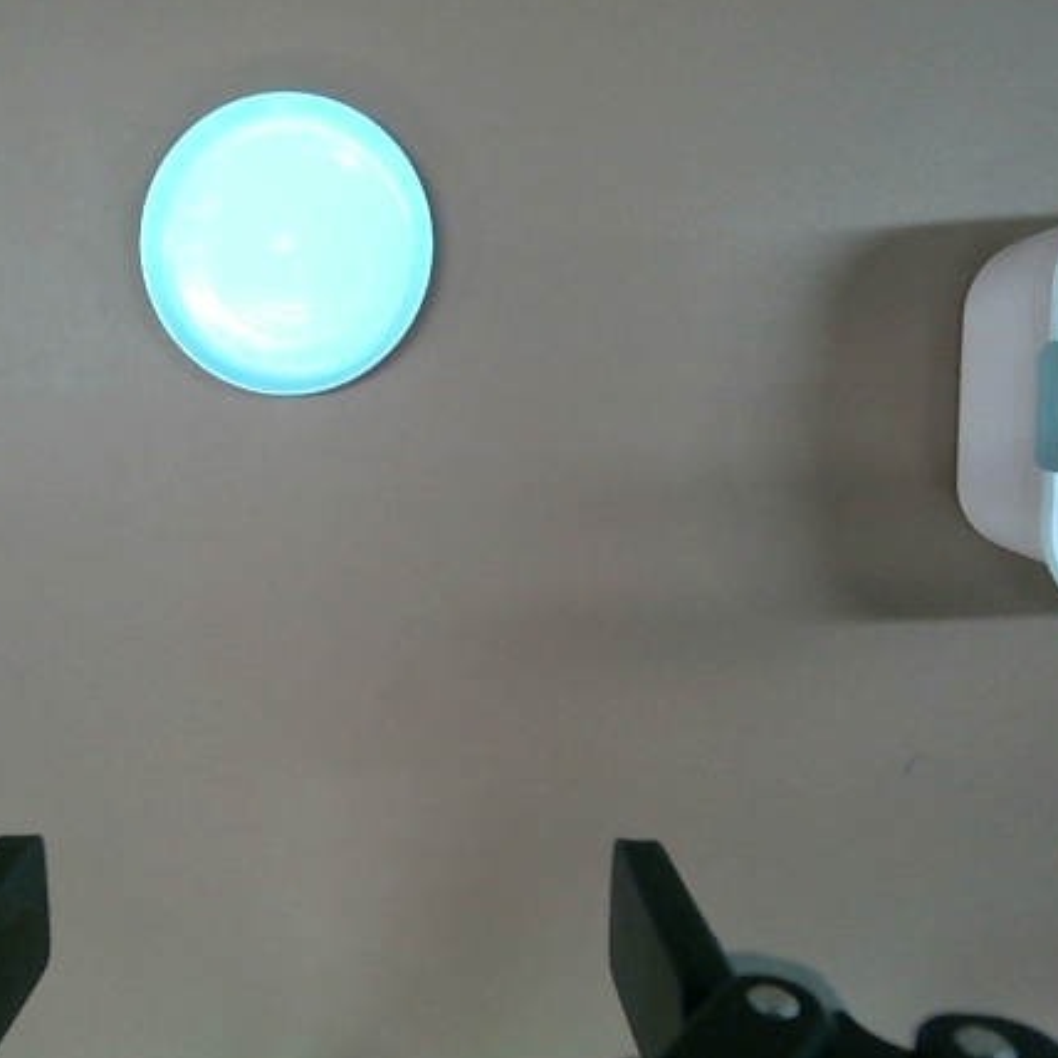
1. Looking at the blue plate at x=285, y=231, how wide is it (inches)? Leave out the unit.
7.2
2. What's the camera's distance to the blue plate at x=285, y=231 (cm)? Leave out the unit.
61.1
